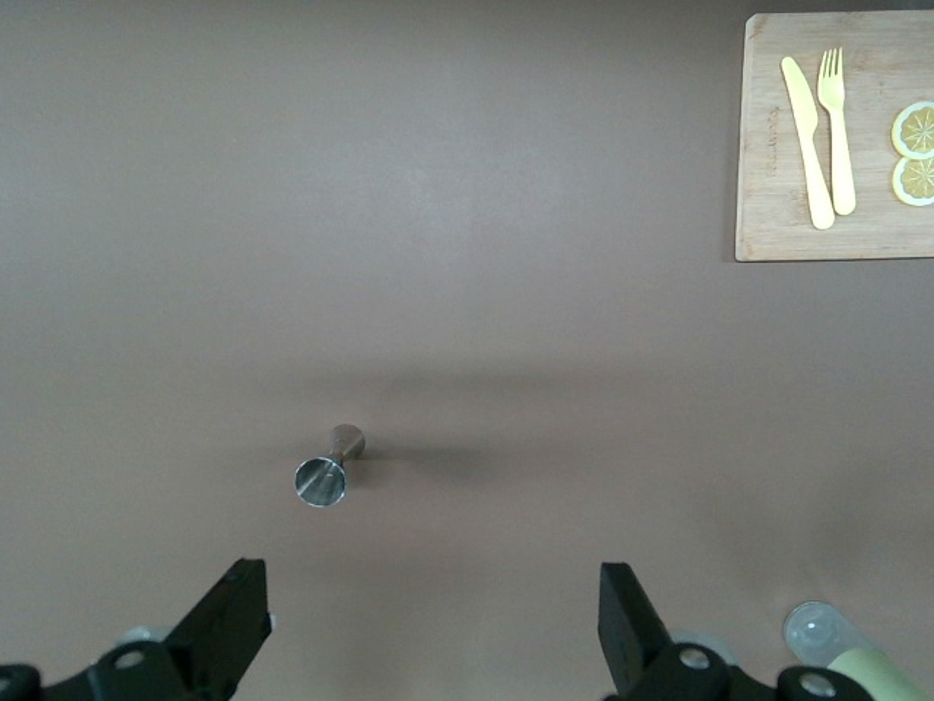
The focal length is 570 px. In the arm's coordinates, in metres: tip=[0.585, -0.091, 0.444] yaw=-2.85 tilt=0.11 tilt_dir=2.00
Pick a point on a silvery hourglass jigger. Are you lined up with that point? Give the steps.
Silvery hourglass jigger: pixel (329, 470)
Spot straight below the gripper: (455, 331)
Offset right in the image ≈ -0.118 m
Offset up in the image ≈ -0.112 m
Image right, in the arm's axes = (cos(yaw), sin(yaw)) = (cos(-2.85), sin(-2.85)) = (-0.958, -0.287)
Image up, in the arm's axes = (-sin(yaw), cos(yaw)) = (0.287, -0.958)
Move = offset right × image right + offset up × image up = -0.118 × (-0.958, -0.287) + (-0.112) × (0.287, -0.958) = (0.081, 0.141) m
Target = tip + move = (0.585, -0.091) + (0.081, 0.141) = (0.666, 0.050) m
Distance to move = √(0.081² + 0.141²) = 0.163 m
Lined up (within 0.02 m)? 0.163 ≥ 0.02, so no
